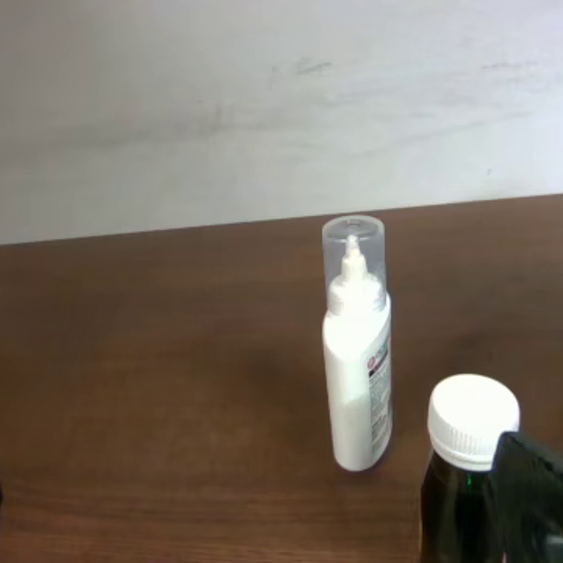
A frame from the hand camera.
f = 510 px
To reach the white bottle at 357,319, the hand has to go right.
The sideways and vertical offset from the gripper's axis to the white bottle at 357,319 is 5 centimeters right and 5 centimeters down.
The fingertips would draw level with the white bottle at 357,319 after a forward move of 14 centimeters.
